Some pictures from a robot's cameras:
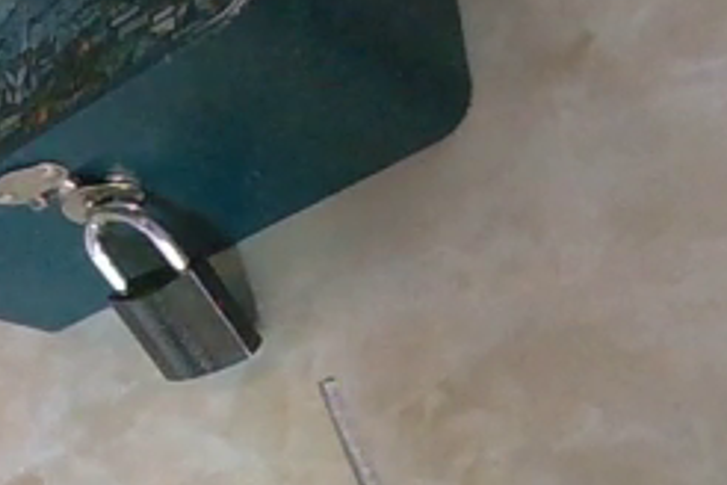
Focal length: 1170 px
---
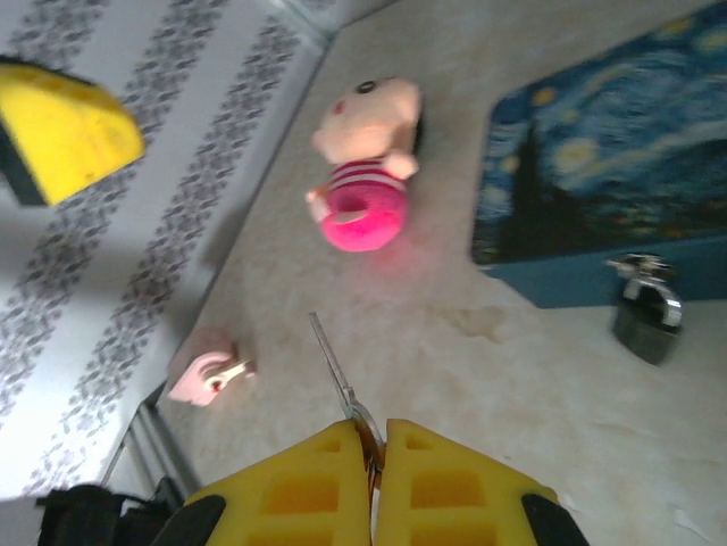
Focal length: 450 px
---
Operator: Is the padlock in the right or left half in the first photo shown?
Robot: Left
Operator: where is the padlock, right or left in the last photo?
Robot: Right
